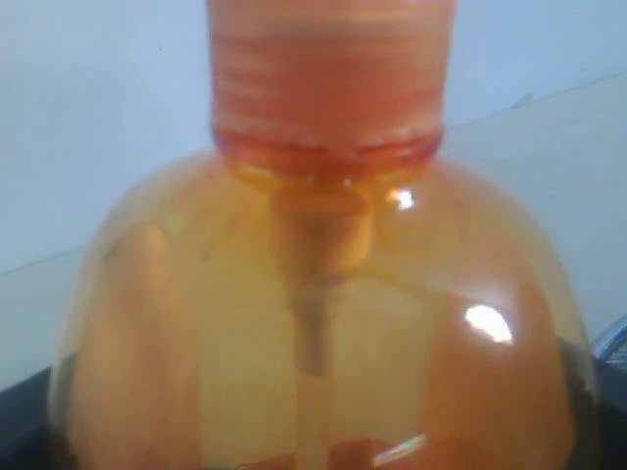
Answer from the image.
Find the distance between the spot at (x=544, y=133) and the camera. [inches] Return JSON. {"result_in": 18.2}
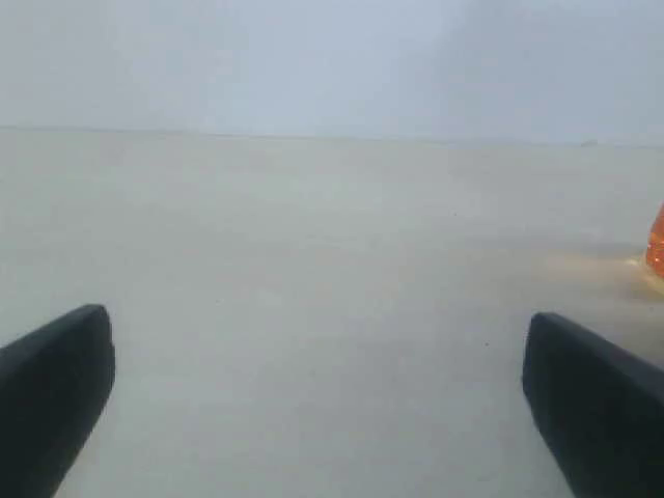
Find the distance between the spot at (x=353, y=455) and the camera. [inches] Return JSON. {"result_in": 11.5}
